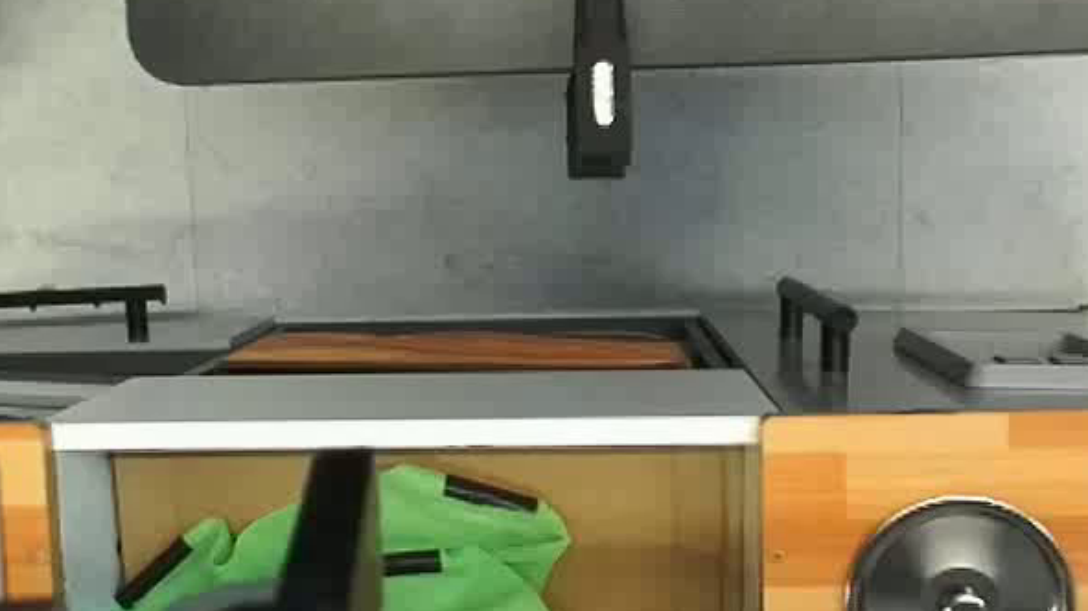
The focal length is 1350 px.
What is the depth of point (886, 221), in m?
1.174
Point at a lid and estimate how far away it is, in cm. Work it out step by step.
Pixel: (960, 578)
Edges: (847, 604), (1074, 604)
Size in the image = 1074 - 847 = 227 px
Real size: about 9.4 cm
Depth = focal length * real size / size in the image = 1350 * 9.4 / 227 = 55.9 cm
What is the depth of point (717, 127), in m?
1.172
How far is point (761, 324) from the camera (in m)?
0.990
